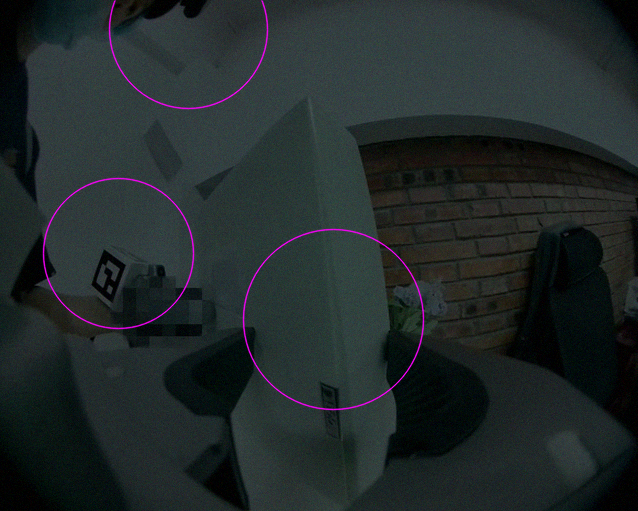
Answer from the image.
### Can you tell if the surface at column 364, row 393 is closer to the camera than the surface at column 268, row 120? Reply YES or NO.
YES

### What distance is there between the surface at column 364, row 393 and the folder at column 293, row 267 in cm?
6.9 cm

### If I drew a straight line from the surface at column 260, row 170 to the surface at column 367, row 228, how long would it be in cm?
6.7 cm

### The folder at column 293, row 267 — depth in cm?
7.0 cm

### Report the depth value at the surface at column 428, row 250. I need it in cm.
42.1 cm

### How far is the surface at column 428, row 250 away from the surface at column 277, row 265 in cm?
47.7 cm

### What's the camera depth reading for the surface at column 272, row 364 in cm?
8.2 cm

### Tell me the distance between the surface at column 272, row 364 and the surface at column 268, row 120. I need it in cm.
61.1 cm

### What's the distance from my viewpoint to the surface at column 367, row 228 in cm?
8.4 cm

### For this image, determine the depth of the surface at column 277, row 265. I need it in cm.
7.6 cm

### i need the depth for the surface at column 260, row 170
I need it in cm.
8.5 cm

